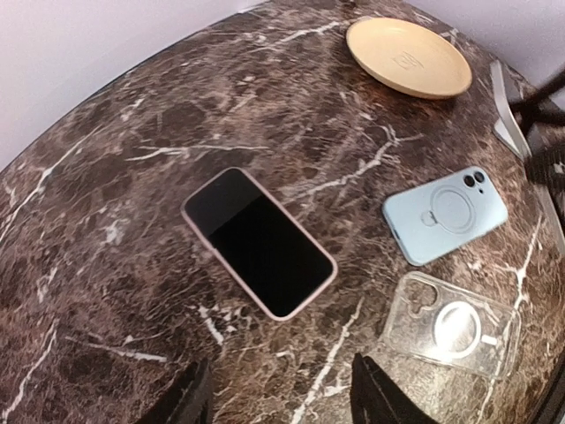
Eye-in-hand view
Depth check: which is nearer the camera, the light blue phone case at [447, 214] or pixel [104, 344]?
pixel [104, 344]
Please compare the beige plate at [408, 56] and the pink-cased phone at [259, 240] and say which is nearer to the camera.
pink-cased phone
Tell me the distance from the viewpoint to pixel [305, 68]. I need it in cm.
39.2
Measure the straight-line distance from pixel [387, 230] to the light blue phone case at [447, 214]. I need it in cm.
6.9
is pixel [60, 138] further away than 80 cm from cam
nope
